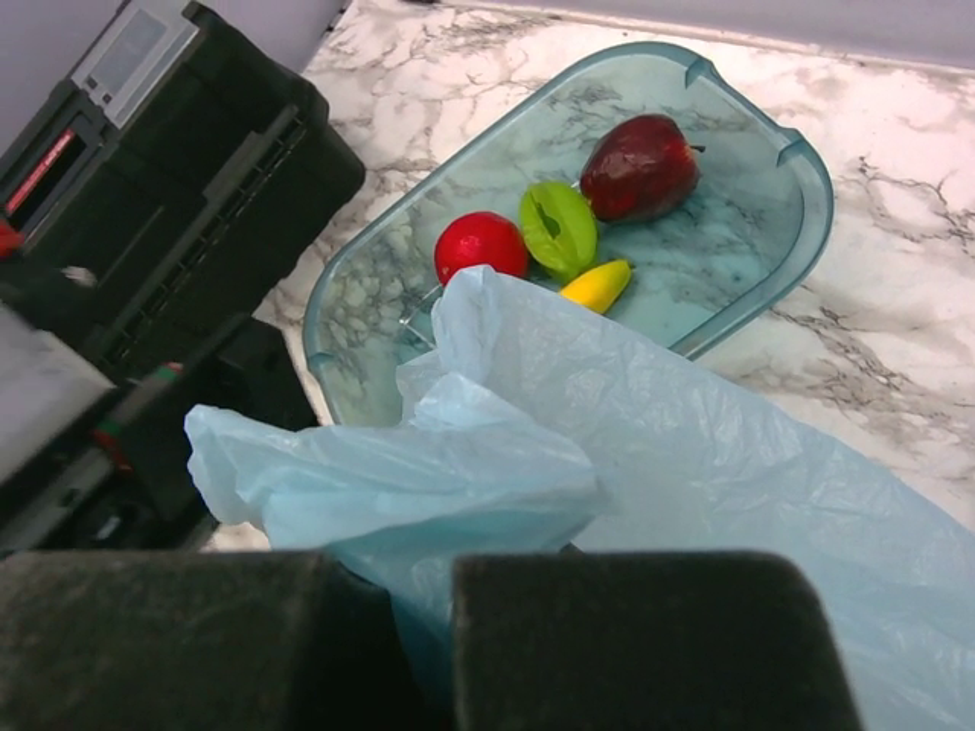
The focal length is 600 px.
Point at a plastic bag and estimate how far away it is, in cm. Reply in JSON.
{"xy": [377, 494], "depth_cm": 9.8}
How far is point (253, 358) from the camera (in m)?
0.192
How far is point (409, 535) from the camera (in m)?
0.084
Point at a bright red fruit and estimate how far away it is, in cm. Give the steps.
Position in the image: (482, 236)
Edge pixels: (435, 250), (523, 242)
Size in pixels = √((523 − 435)² + (250 − 242)²) = 88 px
True size ≈ 7.0 cm
Distance from the camera = focal length × true size ÷ size in pixels = 600 × 7.0 ÷ 88 = 47.7 cm
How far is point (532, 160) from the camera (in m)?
0.551
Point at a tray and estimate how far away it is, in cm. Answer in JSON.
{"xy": [716, 262], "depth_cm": 44.6}
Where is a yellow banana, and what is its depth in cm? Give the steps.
Position in the image: (597, 288)
Edge pixels: (588, 271), (616, 299)
Size in pixels = √((616 − 588)² + (299 − 271)²) = 40 px
True size ≈ 3.0 cm
Distance from the camera = focal length × true size ÷ size in pixels = 600 × 3.0 ÷ 40 = 45.0 cm
